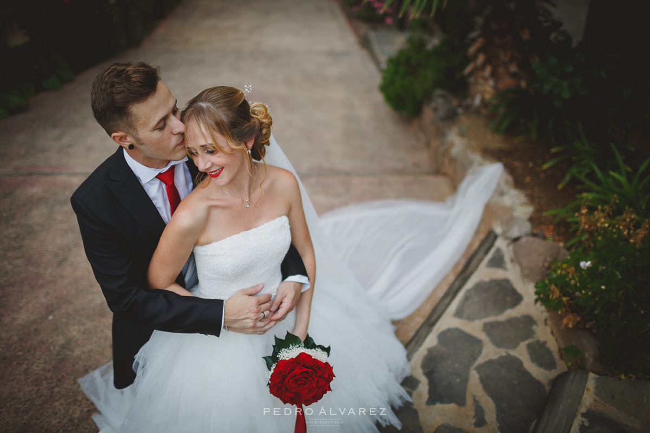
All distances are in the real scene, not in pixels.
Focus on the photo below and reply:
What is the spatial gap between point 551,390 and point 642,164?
1.98m

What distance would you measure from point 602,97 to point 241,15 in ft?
23.9

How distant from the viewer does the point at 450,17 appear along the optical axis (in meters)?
5.89

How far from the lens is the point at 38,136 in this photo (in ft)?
14.0

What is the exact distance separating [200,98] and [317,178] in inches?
105

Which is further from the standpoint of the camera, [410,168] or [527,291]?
[410,168]

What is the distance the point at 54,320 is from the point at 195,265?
4.75 ft

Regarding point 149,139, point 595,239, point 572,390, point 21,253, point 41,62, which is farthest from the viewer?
point 41,62

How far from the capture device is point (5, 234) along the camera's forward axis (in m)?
3.17

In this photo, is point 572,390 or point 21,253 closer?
point 572,390

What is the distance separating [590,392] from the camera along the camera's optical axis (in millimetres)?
1988

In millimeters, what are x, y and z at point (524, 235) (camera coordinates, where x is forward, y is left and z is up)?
(3080, -1565, -151)

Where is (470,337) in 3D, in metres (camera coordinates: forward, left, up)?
(2.55, -0.94, -0.78)

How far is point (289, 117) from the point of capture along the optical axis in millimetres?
5188

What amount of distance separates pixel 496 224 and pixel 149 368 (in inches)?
108

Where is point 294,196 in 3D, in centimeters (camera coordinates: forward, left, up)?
(192, 15, 10)

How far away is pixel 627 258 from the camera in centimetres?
219

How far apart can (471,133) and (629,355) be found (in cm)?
269

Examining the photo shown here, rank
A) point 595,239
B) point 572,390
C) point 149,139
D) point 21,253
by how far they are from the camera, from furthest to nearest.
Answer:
point 21,253 → point 595,239 → point 572,390 → point 149,139

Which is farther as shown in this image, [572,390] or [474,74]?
[474,74]

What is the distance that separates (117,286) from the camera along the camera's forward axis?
153 centimetres

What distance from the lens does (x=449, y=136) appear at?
14.1ft

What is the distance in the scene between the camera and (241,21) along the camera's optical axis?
8.07 m
